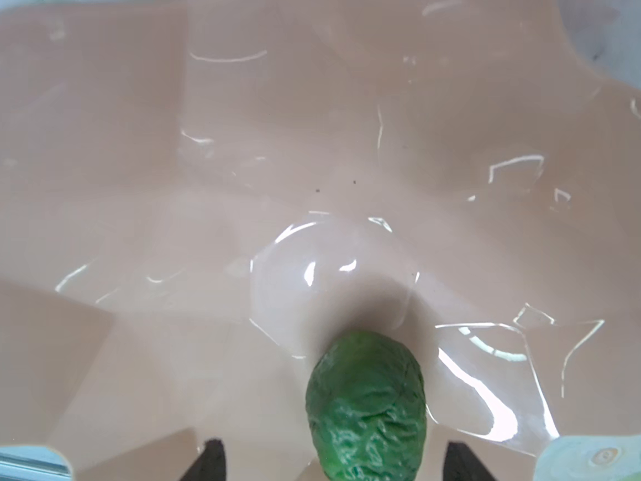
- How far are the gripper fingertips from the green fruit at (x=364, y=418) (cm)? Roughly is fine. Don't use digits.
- five centimetres
